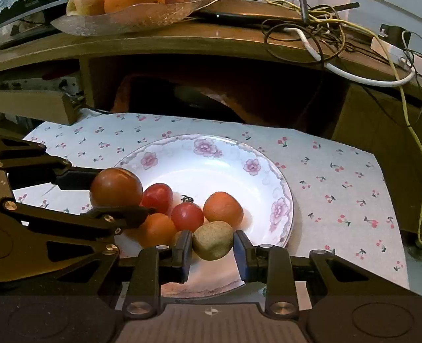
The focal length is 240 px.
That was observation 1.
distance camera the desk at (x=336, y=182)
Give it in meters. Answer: about 0.267 m
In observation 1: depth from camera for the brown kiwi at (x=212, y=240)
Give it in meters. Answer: about 0.146 m
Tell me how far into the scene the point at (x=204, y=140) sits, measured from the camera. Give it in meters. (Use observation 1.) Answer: about 0.277 m
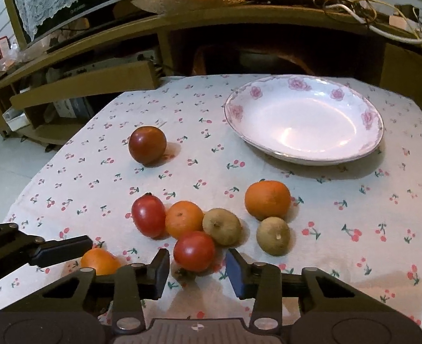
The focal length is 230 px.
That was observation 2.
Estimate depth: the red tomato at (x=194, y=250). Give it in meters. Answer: about 0.150 m
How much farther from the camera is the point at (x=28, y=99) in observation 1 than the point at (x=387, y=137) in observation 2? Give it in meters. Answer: 0.139 m
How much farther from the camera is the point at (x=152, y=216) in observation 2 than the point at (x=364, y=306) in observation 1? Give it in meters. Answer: 0.131 m
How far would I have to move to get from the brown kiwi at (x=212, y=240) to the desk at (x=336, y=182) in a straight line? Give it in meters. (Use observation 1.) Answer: about 0.195 m
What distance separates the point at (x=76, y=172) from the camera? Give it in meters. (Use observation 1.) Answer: about 0.163 m
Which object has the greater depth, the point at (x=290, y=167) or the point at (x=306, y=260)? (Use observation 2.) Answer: the point at (x=290, y=167)
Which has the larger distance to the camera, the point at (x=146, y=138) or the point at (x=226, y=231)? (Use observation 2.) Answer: the point at (x=146, y=138)
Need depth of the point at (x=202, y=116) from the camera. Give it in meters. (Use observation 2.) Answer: about 0.315 m
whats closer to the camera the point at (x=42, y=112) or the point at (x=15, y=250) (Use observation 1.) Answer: the point at (x=15, y=250)
